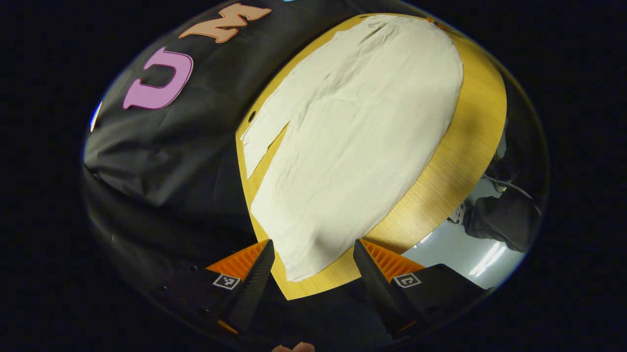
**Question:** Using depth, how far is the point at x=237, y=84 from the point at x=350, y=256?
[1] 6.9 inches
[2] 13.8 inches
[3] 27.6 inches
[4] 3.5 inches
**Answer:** 3

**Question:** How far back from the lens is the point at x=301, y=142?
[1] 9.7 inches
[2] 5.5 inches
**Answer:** 1

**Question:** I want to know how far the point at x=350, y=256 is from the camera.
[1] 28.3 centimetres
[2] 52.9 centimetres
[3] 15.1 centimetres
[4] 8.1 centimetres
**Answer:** 3

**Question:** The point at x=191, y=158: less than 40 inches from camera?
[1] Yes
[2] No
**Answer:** 1

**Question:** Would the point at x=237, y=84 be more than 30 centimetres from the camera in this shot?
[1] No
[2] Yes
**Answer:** 2

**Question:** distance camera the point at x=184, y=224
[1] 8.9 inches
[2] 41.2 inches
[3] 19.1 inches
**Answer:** 3

